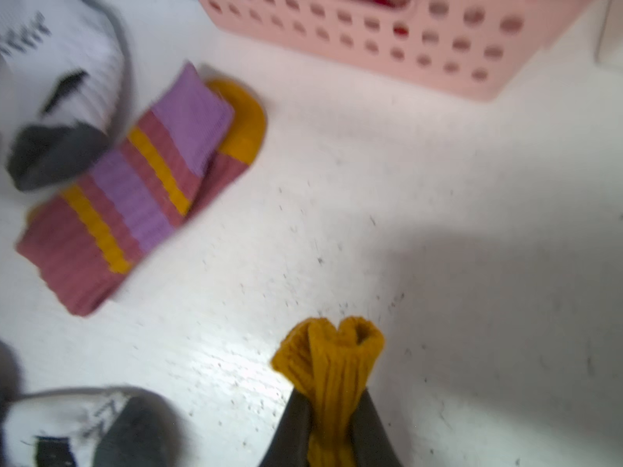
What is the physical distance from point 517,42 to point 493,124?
0.049 meters

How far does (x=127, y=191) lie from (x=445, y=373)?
0.699ft

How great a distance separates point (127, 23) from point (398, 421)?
31.8cm

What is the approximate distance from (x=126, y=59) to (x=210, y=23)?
69mm

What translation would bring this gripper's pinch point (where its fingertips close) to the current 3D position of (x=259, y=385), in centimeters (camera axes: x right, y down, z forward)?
(-3.6, 3.4, 6.3)

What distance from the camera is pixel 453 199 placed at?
0.485 ft

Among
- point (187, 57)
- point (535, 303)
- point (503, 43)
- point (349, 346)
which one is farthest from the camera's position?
point (187, 57)

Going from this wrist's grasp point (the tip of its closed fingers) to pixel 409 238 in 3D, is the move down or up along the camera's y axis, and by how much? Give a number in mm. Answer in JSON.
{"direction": "up", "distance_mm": 47}

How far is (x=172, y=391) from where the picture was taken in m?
0.169

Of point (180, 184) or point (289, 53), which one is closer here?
point (180, 184)

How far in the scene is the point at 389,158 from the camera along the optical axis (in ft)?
0.518

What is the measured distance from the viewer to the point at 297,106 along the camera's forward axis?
174 millimetres

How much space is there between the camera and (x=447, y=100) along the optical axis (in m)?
0.155

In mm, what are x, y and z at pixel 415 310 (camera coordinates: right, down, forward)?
(59, 41, 145)

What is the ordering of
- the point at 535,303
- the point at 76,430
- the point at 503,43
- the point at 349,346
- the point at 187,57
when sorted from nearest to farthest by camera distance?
the point at 349,346 → the point at 503,43 → the point at 535,303 → the point at 76,430 → the point at 187,57

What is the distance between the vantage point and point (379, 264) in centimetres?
15.2

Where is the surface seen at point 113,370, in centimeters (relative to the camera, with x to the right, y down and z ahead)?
(-12.7, 8.3, 17.9)

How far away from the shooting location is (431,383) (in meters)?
0.139

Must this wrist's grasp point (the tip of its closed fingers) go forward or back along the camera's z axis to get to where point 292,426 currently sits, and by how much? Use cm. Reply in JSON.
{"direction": "back", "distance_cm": 2.8}

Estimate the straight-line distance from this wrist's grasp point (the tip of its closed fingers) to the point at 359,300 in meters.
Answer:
0.062

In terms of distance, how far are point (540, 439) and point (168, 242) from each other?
0.237 m

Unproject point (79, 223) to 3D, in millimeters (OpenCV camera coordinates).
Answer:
(-143, -6, 171)

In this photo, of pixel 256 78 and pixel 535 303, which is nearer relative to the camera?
pixel 535 303

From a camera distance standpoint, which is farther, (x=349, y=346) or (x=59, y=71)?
(x=59, y=71)

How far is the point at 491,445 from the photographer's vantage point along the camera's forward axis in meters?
0.131

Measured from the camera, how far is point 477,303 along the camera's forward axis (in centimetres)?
13.9

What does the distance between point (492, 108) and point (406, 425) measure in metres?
0.176
